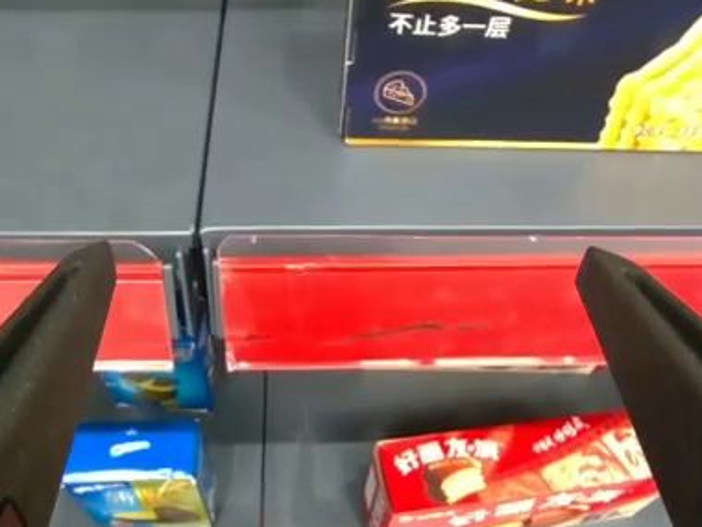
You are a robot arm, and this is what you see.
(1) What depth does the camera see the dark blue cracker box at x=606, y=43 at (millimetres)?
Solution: 201 millimetres
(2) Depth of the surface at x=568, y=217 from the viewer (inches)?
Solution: 8.4 inches
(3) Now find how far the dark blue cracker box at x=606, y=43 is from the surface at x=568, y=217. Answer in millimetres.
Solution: 57 millimetres
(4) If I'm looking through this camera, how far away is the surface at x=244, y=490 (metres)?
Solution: 0.553 metres
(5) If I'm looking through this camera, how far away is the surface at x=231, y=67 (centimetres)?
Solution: 25.5 centimetres
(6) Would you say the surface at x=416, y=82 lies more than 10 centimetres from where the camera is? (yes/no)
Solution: yes
